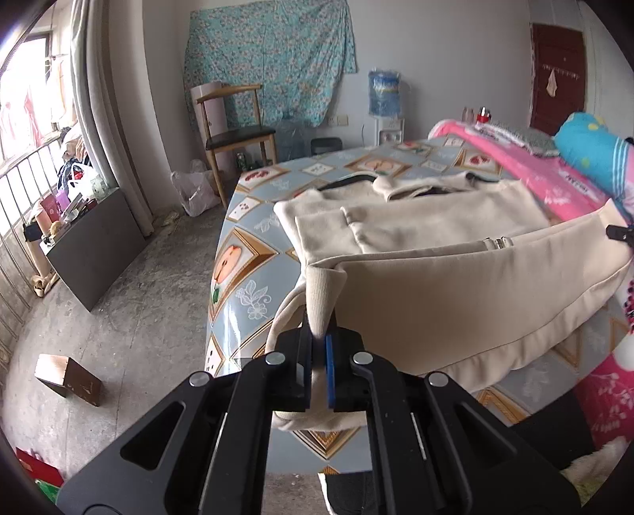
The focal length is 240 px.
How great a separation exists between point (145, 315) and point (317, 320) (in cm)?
105.9

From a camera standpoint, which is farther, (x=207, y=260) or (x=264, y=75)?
(x=264, y=75)

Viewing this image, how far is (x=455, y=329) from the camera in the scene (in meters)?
0.151

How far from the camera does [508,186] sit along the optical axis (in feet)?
1.253

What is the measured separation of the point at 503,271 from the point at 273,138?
134.3cm

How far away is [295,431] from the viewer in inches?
6.12

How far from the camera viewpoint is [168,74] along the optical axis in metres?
1.104

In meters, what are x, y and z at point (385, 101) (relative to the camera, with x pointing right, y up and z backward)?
(0.518, 1.179, -1.588)

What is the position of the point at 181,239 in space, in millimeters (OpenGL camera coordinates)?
(-768, 72, -1205)

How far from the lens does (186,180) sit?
4.277ft

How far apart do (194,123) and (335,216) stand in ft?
5.958

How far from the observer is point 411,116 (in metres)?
1.846

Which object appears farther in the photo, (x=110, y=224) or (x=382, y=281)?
(x=110, y=224)

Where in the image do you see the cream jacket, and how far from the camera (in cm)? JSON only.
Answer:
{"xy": [456, 293], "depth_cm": 15.8}

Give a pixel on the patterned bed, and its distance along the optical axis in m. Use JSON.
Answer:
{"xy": [238, 277], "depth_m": 0.302}

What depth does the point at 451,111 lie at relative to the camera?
5.989ft

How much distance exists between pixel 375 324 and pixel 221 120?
1877 mm

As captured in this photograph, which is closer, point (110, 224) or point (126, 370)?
point (126, 370)

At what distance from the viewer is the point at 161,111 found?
1.122 meters
